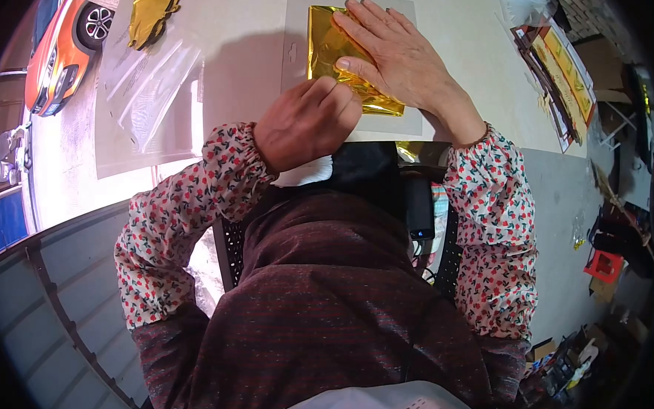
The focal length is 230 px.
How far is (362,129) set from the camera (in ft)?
0.798

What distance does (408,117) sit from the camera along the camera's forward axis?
236 millimetres

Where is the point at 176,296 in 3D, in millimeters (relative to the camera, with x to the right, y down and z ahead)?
(-167, 103, 198)

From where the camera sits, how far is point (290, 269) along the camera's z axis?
269 millimetres

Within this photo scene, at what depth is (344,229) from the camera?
0.327 meters

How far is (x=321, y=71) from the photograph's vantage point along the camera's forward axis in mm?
221

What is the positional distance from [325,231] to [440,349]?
0.728 feet

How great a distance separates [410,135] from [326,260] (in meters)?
0.194

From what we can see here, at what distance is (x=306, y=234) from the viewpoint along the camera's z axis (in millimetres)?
328

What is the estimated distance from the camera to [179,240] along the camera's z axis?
21.7 cm

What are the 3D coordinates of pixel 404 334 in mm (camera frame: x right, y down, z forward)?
(80, 134, 197)

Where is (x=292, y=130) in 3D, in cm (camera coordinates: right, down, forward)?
(-2.9, -6.2, 18.1)

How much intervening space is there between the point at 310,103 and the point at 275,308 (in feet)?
0.664

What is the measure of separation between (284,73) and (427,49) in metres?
0.167

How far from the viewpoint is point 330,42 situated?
0.699 ft

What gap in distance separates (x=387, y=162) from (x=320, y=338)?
1.100 ft

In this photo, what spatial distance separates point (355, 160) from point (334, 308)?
0.952 feet

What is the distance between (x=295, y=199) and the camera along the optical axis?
428 millimetres
